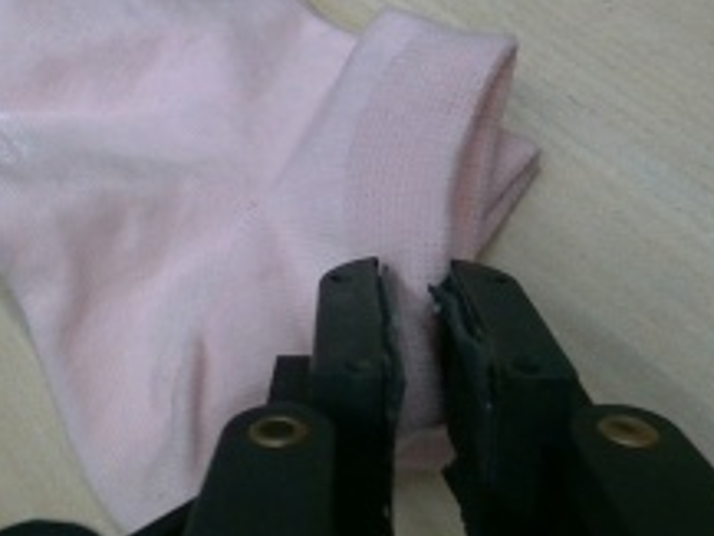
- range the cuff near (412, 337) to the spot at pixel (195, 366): 3 cm
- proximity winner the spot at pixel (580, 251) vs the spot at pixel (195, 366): the spot at pixel (195, 366)
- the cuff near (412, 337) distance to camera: 9 cm
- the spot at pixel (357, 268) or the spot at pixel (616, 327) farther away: the spot at pixel (616, 327)
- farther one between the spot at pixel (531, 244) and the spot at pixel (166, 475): the spot at pixel (531, 244)
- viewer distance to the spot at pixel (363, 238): 10 cm
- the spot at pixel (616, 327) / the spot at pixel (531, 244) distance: 2 cm
